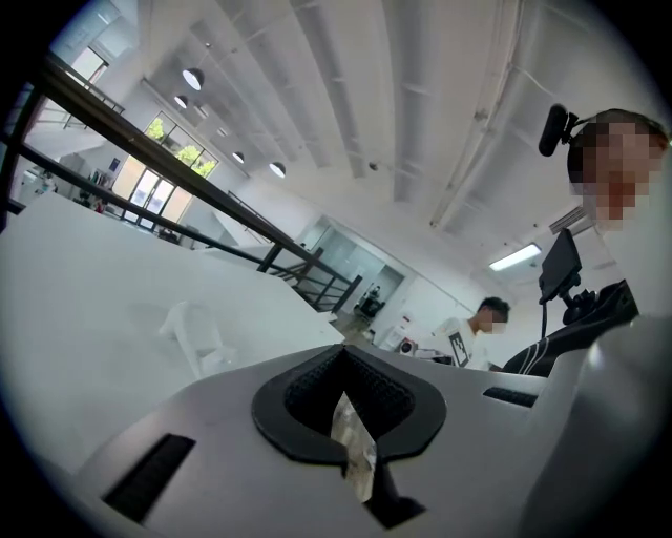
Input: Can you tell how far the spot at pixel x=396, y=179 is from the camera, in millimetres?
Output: I'd say 3708 mm.
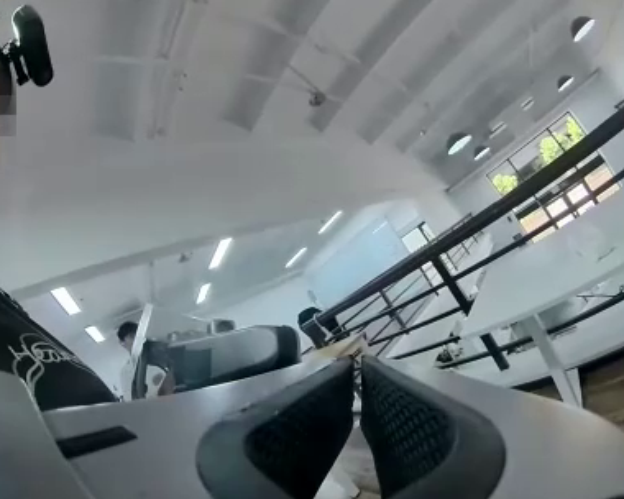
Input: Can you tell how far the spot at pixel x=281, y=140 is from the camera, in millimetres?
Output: I'd say 4034 mm.
